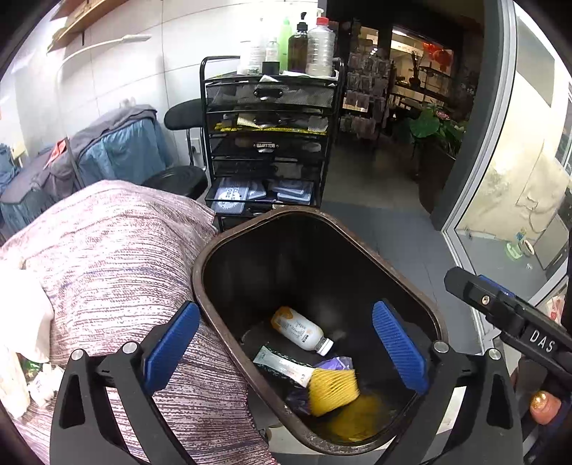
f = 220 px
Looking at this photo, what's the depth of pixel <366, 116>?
2.308 m
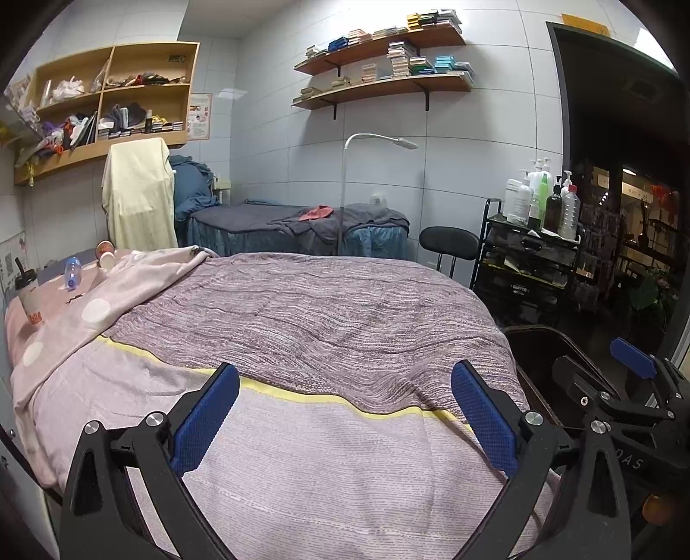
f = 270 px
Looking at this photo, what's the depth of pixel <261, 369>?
0.270 m
